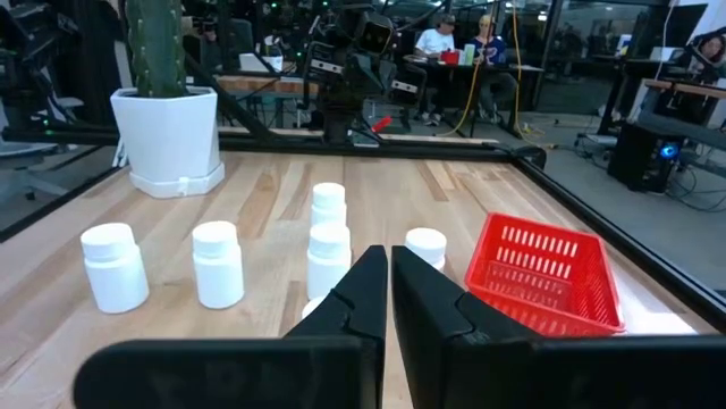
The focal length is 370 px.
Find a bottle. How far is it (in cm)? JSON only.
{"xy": [216, 244], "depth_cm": 30.5}
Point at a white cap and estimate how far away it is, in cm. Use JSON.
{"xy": [107, 239], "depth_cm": 29.5}
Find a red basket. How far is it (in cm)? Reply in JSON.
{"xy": [538, 274], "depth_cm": 39.6}
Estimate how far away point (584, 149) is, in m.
4.066
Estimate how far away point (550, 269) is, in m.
0.392
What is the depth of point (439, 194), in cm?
59.8
